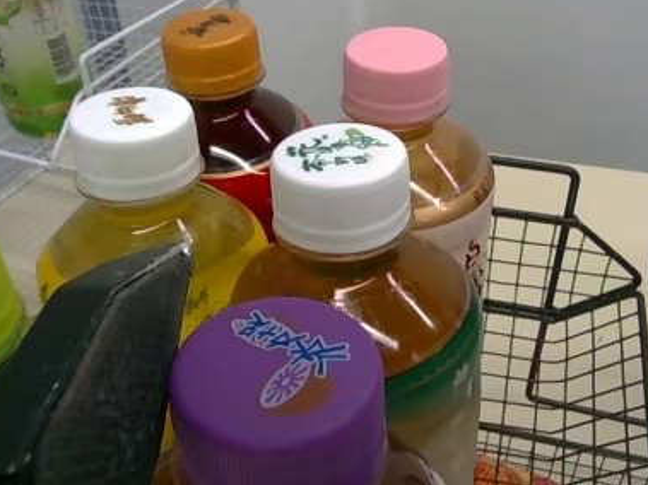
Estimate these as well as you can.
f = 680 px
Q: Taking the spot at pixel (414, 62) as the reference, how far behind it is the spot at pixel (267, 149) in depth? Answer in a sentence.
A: Compared with the spot at pixel (414, 62), the spot at pixel (267, 149) is farther from the lens by 1.4 inches.
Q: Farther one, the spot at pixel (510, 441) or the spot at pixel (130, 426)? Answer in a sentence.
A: Out of the spot at pixel (510, 441) and the spot at pixel (130, 426), the one further from the camera is the spot at pixel (510, 441).
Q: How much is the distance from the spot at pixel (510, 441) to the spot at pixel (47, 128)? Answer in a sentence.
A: Measured point to point, the spot at pixel (510, 441) and the spot at pixel (47, 128) are 14.2 inches apart.
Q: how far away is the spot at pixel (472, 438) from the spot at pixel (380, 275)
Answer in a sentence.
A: As the crow flies, the spot at pixel (380, 275) to the spot at pixel (472, 438) is 2.7 inches.
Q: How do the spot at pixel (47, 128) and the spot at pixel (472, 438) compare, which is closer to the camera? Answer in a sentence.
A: Measured from the camera, the closer of the spot at pixel (47, 128) and the spot at pixel (472, 438) is the spot at pixel (472, 438).
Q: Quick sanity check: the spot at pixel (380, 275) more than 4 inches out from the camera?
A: yes
